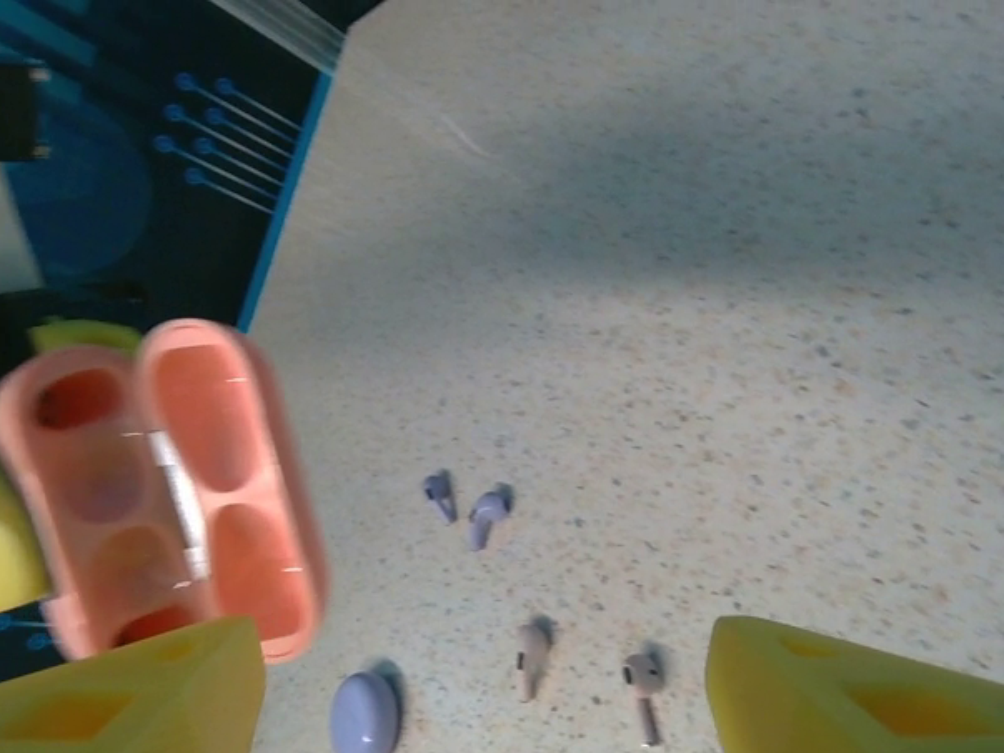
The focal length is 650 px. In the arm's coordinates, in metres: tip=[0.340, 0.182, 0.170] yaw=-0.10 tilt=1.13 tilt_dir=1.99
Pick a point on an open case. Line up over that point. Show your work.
Open case: pixel (155, 483)
Going straight down, the gripper lands at: (882, 679)
Error right in the picture ~ -0.045 m
Error up in the picture ~ 0.029 m
Picture right, in the arm's axes = (cos(yaw), sin(yaw)) = (cos(-0.10), sin(-0.10)) = (0.995, -0.100)
Picture up, in the arm's axes = (-sin(yaw), cos(yaw)) = (0.100, 0.995)
Move = error right * picture right + error up * picture up = -0.045 * (0.995, -0.100) + 0.029 * (0.100, 0.995) = (-0.042, 0.033) m
Target = tip + move = (0.340, 0.182) + (-0.042, 0.033) = (0.298, 0.215) m
Distance to move = sqrt((-0.042)**2 + 0.033**2) = 0.053 m
Lined up before moving (within 0.02 m)? 0.053 >= 0.02, so no
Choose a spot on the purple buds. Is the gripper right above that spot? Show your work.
Purple buds: pixel (493, 507)
Going straight down, the gripper lands at: (882, 679)
Error right in the picture ~ -0.156 m
Error up in the picture ~ 0.088 m
Picture right, in the arm's axes = (cos(yaw), sin(yaw)) = (cos(-0.10), sin(-0.10)) = (0.995, -0.100)
Picture up, in the arm's axes = (-sin(yaw), cos(yaw)) = (0.100, 0.995)
Move = error right * picture right + error up * picture up = -0.156 * (0.995, -0.100) + 0.088 * (0.100, 0.995) = (-0.146, 0.103) m
Target = tip + move = (0.340, 0.182) + (-0.146, 0.103) = (0.194, 0.285) m
Distance to move = sqrt((-0.146)**2 + 0.103**2) = 0.179 m
Lined up (within 0.02 m)? 0.179 >= 0.02, so no
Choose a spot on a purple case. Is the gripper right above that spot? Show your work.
Purple case: pixel (365, 720)
Going straight down, the gripper lands at: (882, 679)
Error right in the picture ~ -0.249 m
Error up in the picture ~ -0.009 m
Picture right, in the arm's axes = (cos(yaw), sin(yaw)) = (cos(-0.10), sin(-0.10)) = (0.995, -0.100)
Picture up, in the arm's axes = (-sin(yaw), cos(yaw)) = (0.100, 0.995)
Move = error right * picture right + error up * picture up = -0.249 * (0.995, -0.100) + (-0.009) * (0.100, 0.995) = (-0.249, 0.016) m
Target = tip + move = (0.340, 0.182) + (-0.249, 0.016) = (0.091, 0.198) m
Distance to move = sqrt((-0.249)**2 + 0.016**2) = 0.250 m
Lined up (within 0.02 m)? 0.250 >= 0.02, so no
